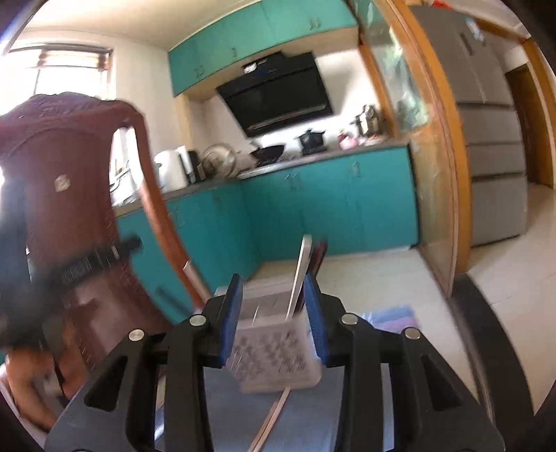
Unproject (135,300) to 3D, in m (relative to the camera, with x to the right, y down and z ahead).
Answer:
(-0.217, 0.116, 0.267)

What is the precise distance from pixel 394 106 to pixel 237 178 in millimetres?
1303

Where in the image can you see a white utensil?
[300,275]

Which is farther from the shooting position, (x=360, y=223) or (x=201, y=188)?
(x=360, y=223)

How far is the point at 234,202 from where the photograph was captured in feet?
4.866

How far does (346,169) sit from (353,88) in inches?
35.09

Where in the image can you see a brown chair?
(70, 215)

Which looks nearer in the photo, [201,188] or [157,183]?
[157,183]

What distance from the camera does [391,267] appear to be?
47.09 inches

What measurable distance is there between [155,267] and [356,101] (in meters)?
1.889

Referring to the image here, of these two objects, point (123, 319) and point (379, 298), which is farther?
point (379, 298)

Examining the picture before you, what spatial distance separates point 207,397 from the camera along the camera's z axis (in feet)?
0.830

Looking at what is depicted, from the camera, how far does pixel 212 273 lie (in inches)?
46.17

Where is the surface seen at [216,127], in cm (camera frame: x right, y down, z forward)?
(-59.6, -101.4, 197.8)

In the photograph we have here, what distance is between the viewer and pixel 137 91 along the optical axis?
4.149 feet

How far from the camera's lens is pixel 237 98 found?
1610 mm

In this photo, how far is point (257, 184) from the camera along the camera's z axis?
5.025 feet

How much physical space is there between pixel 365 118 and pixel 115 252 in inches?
68.82

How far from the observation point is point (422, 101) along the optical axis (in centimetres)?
69.8
